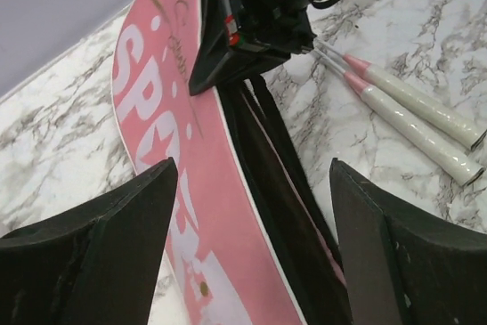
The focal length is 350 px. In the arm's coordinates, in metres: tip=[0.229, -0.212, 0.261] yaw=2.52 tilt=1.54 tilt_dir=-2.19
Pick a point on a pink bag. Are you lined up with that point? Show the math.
Pink bag: pixel (252, 250)
Where the gripper would land, going straight down: (281, 251)
Gap right in the picture ≈ -0.022 m
Gap up in the picture ≈ 0.004 m
Picture right, in the arm's axes = (cos(yaw), sin(yaw)) = (cos(2.52), sin(2.52)) = (-0.813, 0.582)
Picture up, in the arm's axes = (-sin(yaw), cos(yaw)) = (-0.582, -0.813)
Move = gap right × picture right + gap up × picture up = -0.022 × (-0.813, 0.582) + 0.004 × (-0.582, -0.813) = (0.016, -0.016) m
New position = tip + move = (0.229, -0.212) + (0.016, -0.016) = (0.245, -0.228) m
Distance to move = √(0.016² + (-0.016)²) = 0.023 m
Lined up (within 0.02 m)? 0.023 ≥ 0.02, so no
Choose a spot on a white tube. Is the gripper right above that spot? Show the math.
White tube: pixel (464, 170)
Where the gripper would land, going straight down: (281, 251)
Gap right in the picture ≈ 0.185 m
Gap up in the picture ≈ 0.114 m
Picture right, in the arm's axes = (cos(yaw), sin(yaw)) = (cos(2.52), sin(2.52)) = (-0.813, 0.582)
Picture up, in the arm's axes = (-sin(yaw), cos(yaw)) = (-0.582, -0.813)
Move = gap right × picture right + gap up × picture up = 0.185 × (-0.813, 0.582) + 0.114 × (-0.582, -0.813) = (-0.217, 0.015) m
New position = tip + move = (0.229, -0.212) + (-0.217, 0.015) = (0.012, -0.197) m
Distance to move = √((-0.217)² + 0.015²) = 0.218 m
Lined up (within 0.02 m)? 0.218 ≥ 0.02, so no
